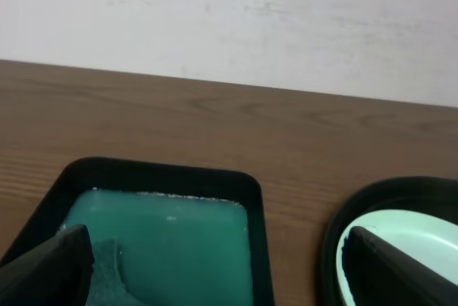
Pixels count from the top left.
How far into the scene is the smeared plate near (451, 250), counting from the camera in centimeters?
29.7
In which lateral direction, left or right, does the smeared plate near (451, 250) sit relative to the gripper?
right
